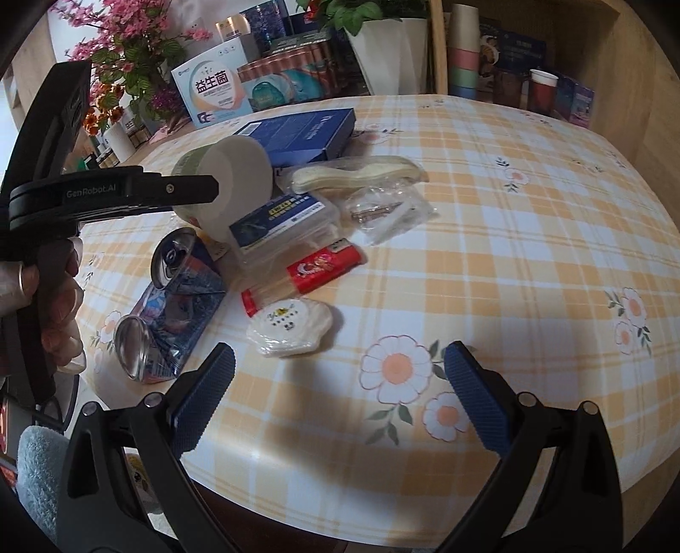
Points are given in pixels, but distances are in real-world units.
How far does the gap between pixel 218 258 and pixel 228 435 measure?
5.63 inches

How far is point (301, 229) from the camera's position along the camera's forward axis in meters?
0.175

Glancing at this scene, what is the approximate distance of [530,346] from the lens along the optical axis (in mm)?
121

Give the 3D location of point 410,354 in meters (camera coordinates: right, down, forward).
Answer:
(0.038, 0.045, 0.135)

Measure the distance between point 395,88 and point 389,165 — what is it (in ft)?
1.200

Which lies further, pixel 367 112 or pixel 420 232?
pixel 367 112

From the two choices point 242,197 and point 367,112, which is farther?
point 367,112

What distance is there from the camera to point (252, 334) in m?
0.145

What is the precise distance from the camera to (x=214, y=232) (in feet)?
0.590

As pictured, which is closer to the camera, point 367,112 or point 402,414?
point 402,414

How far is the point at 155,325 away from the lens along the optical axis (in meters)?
0.157

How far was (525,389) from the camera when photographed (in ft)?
0.352

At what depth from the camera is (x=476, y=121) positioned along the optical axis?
1.000 feet

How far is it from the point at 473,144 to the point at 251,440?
0.355 m

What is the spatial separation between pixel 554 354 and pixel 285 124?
1.124 ft

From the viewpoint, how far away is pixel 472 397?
7.7 centimetres

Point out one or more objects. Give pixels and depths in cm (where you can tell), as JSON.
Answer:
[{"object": "red wrapper", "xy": [322, 267], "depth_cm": 17.0}, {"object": "checked floral tablecloth", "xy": [510, 238], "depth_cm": 17.0}, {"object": "clear plastic box", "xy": [284, 225]}]

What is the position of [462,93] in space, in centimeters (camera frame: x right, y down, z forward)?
(24.7, -36.3, 39.8)
